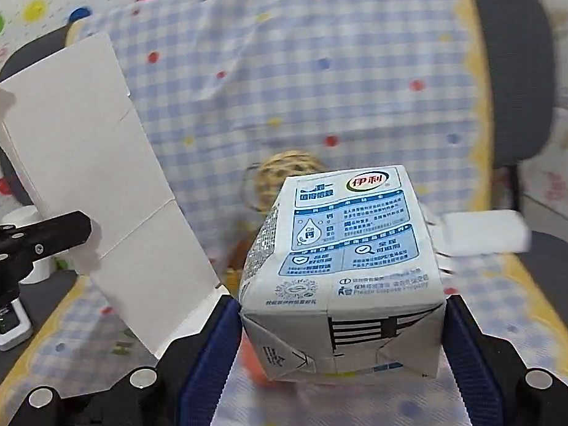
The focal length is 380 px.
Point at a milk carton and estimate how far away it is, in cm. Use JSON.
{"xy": [345, 274], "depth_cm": 12.7}
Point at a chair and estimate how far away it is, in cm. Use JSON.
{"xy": [551, 77], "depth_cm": 44.2}
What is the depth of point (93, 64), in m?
0.168
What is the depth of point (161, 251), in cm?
23.4
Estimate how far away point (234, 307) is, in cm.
11.3
